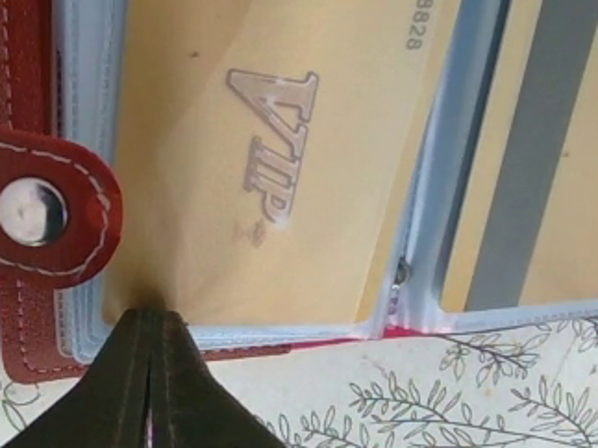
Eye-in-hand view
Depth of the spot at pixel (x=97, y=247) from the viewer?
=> In this image, the depth of the spot at pixel (x=97, y=247) is roughly 0.10 m.
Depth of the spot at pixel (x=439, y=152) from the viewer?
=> In this image, the depth of the spot at pixel (x=439, y=152) is roughly 0.15 m.
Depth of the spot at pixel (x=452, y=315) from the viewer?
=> In this image, the depth of the spot at pixel (x=452, y=315) is roughly 0.17 m.
